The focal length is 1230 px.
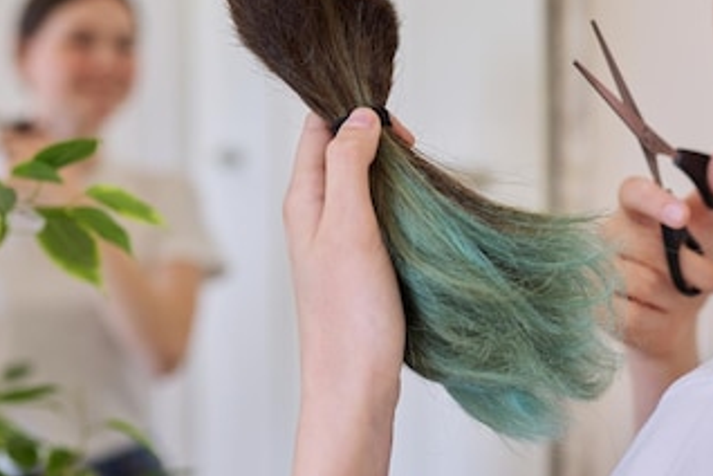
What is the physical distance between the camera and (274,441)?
130 cm

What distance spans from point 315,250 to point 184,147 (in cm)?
69

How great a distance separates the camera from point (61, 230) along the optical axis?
0.78m

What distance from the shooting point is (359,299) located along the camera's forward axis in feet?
1.91

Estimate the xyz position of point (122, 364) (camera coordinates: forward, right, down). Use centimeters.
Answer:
(125, -23, 12)

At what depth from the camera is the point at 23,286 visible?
1216mm

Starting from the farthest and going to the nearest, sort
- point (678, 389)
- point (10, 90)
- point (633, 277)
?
1. point (10, 90)
2. point (633, 277)
3. point (678, 389)

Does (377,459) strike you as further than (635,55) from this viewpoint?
No

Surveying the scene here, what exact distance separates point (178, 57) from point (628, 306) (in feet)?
1.96

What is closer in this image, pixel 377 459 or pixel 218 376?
pixel 377 459

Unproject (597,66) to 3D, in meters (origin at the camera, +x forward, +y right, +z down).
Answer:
(1.40, 0.28, -0.20)

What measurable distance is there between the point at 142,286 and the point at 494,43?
479 mm

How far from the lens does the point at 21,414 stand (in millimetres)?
1247

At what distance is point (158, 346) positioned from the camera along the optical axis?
4.12 feet

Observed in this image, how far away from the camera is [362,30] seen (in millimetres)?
633

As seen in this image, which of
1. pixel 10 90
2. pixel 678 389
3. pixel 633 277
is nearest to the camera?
pixel 678 389

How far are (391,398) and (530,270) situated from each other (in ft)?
0.30

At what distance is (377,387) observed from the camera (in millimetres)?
583

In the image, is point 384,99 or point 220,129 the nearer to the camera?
point 384,99

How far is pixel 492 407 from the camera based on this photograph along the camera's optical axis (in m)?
0.63

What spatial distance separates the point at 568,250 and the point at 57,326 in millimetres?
746

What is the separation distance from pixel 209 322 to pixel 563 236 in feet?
2.42

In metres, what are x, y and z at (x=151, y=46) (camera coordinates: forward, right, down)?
(1.23, -0.20, -0.19)
